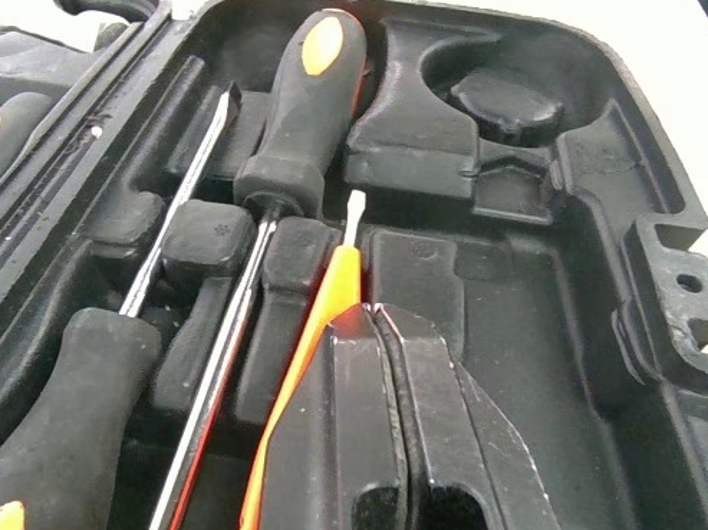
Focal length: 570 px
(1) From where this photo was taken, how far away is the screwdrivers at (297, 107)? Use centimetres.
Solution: approximately 15.2 cm
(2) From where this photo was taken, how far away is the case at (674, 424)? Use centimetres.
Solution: approximately 10.1 cm
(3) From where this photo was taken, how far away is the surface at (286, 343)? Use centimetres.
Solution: approximately 10.9 cm
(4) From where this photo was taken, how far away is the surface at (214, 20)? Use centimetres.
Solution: approximately 19.5 cm
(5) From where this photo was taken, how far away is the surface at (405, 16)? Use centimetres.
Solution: approximately 20.4 cm
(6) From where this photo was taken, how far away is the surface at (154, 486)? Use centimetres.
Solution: approximately 9.7 cm
